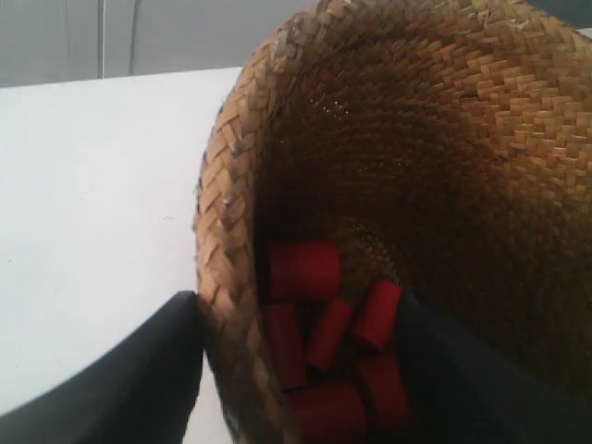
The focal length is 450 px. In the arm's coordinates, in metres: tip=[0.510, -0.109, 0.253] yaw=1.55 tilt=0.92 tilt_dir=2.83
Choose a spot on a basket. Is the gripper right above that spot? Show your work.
Basket: at (481, 139)
Where the gripper would land: (168, 406)
Gap right in the picture ≈ 0.144 m
Gap up in the picture ≈ 0.141 m
Picture right, in the arm's axes = (cos(yaw), sin(yaw)) = (cos(1.55), sin(1.55)) = (0.021, 1.000)
Picture up, in the arm's axes = (-sin(yaw), cos(yaw)) = (-1.000, 0.021)
Move = gap right * picture right + gap up * picture up = 0.144 * (0.021, 1.000) + 0.141 * (-1.000, 0.021) = (-0.138, 0.147) m
Target = tip + move = (0.510, -0.109) + (-0.138, 0.147) = (0.372, 0.038) m
Length of the move = sqrt((-0.138)^2 + 0.147^2) = 0.202 m
Lined up (within 0.02 m)? 0.202 >= 0.02, so no
